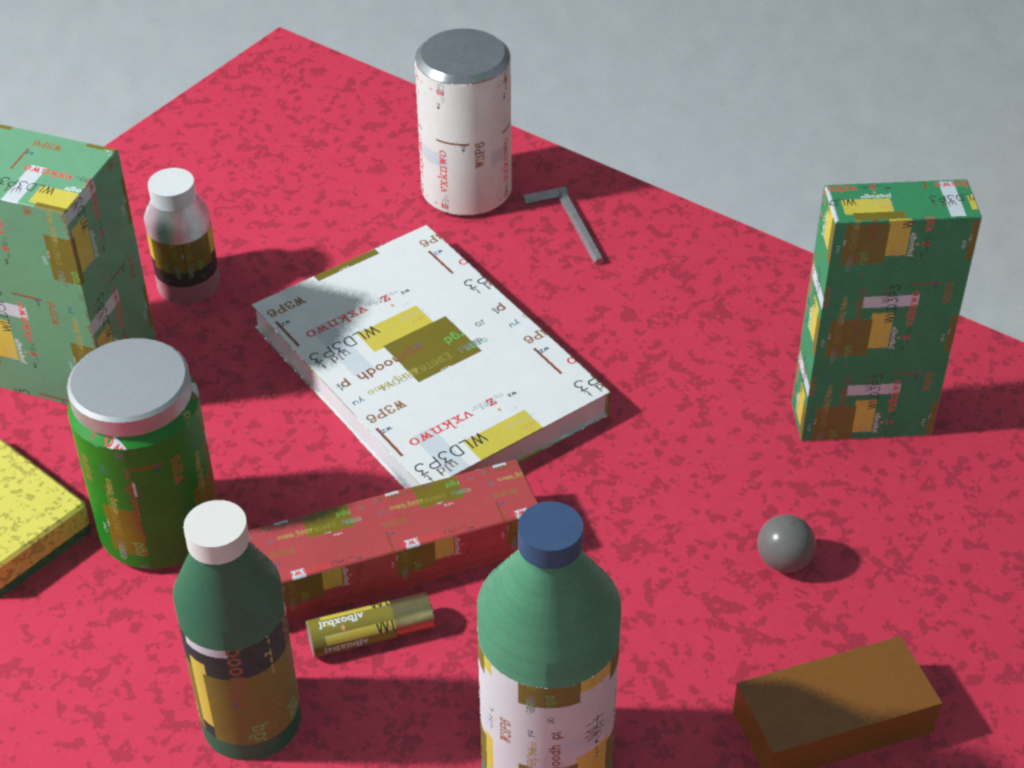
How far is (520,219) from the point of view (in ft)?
4.158

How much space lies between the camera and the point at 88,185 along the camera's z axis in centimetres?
102.9

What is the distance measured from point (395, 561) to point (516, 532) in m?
0.074

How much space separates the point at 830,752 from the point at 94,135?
1986 millimetres

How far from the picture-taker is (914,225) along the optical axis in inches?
38.86

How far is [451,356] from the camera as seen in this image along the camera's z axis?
1134 mm

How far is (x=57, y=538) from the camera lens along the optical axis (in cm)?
103.3

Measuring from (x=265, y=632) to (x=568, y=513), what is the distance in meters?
0.176

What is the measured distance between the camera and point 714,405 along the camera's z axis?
3.708 feet

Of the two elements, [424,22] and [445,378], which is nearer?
[445,378]

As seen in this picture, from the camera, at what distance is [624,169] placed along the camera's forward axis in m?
2.585

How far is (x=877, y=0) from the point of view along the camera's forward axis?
291.0 centimetres

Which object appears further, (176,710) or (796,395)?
(796,395)

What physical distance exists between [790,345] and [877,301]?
149mm

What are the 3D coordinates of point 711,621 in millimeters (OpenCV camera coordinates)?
(115, 136, 1005)

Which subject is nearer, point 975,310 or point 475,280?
point 475,280

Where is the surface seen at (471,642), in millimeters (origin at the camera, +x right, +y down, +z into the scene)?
(-23, 147, 995)
